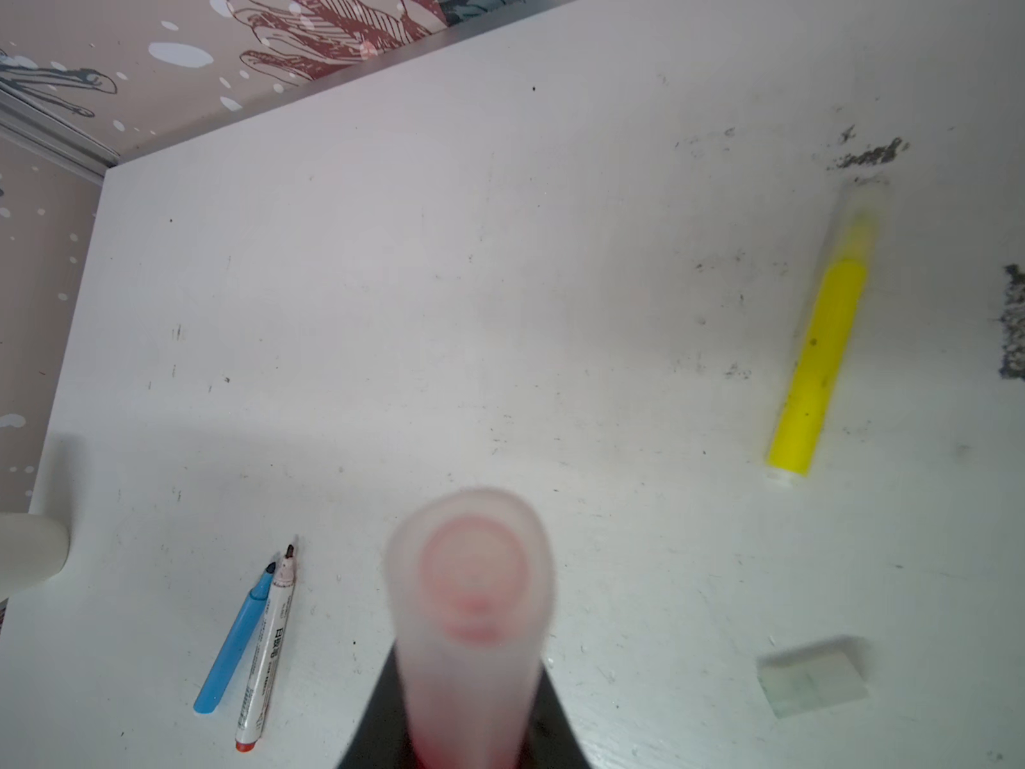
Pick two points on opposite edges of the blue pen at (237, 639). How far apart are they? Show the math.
Real size: about 11.8 cm
Edges: (201, 713), (275, 563)
Size in pixels = sqrt((275 - 201)^2 + (713 - 563)^2) = 167 px
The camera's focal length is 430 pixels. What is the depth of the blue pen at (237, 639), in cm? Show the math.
Depth = focal length * real size / size in pixels = 430 * 11.8 / 167 = 30.4 cm
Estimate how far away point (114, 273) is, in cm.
51.9
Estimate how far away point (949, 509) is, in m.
0.178
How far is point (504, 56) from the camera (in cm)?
31.6
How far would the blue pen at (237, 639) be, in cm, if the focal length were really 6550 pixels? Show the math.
Depth = focal length * real size / size in pixels = 6550 * 11.8 / 167 = 462.8 cm
